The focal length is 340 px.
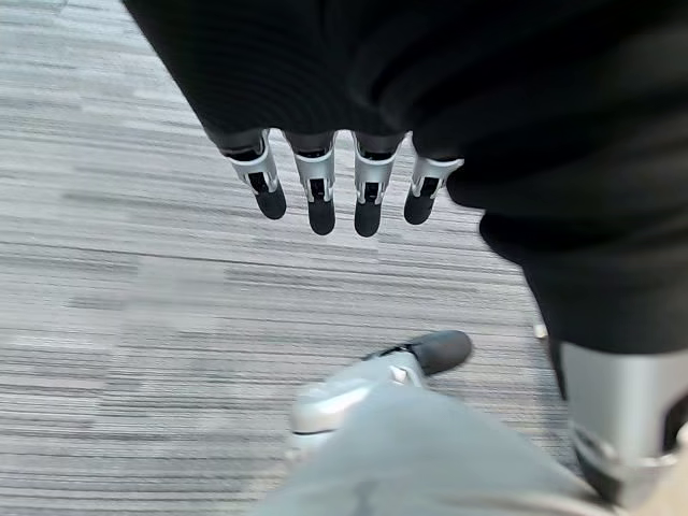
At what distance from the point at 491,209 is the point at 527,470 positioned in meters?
0.098

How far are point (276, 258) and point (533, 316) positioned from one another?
1.546ft

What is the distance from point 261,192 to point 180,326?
0.448 metres

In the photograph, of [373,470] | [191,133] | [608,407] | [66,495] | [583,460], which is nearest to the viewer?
[608,407]

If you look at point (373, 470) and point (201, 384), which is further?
point (201, 384)

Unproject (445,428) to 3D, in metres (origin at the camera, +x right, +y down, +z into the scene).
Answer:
(0.043, 0.069, 0.154)

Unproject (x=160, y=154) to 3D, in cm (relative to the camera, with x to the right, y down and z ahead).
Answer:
(-35.8, -23.1, 63.4)

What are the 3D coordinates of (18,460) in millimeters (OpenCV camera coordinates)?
(-450, 248, 448)

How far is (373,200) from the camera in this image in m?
0.175

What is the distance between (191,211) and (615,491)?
2.128 ft

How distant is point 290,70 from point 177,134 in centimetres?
71.0

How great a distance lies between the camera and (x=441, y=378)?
550 millimetres

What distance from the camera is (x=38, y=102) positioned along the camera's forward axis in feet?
2.083

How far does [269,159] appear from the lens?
142 millimetres

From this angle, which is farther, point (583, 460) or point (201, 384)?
point (201, 384)

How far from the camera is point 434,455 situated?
5.45 inches

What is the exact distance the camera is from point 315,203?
0.184 meters

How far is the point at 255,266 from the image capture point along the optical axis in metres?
0.574

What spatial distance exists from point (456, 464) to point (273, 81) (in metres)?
0.138

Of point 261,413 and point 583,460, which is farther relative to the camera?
point 261,413

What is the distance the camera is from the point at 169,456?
18.59 inches

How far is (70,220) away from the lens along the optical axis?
0.569m

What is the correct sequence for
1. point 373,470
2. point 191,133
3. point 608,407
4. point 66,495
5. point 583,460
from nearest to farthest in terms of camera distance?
point 608,407
point 583,460
point 373,470
point 66,495
point 191,133
